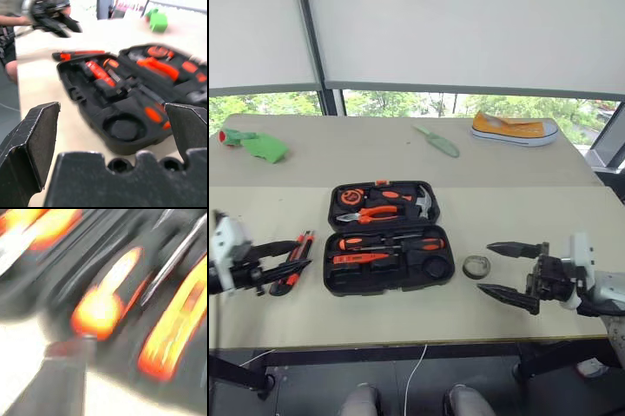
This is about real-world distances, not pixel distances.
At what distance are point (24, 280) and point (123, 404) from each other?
8.0cm

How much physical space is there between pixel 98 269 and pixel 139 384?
0.227ft

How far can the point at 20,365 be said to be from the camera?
17.9 centimetres

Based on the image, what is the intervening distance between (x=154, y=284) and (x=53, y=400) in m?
0.12

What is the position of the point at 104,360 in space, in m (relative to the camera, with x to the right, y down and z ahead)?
(0.001, 0.021, 0.169)

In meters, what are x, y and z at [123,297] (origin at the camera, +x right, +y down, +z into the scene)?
(0.010, -0.007, 0.185)

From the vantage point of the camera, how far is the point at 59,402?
0.274ft

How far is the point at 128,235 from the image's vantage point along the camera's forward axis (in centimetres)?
21.9

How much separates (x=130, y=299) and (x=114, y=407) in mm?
54

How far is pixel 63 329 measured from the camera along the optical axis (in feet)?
0.60

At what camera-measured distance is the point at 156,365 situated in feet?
0.52

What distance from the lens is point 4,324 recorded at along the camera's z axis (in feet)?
0.64

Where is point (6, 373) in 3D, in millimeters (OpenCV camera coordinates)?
(-44, 28, 176)

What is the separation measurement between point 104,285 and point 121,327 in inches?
0.92

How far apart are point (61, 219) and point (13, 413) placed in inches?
6.31

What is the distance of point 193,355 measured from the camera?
0.518ft

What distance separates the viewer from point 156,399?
0.514ft

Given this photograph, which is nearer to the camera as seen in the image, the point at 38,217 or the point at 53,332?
the point at 53,332

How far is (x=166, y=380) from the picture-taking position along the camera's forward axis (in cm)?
15.4
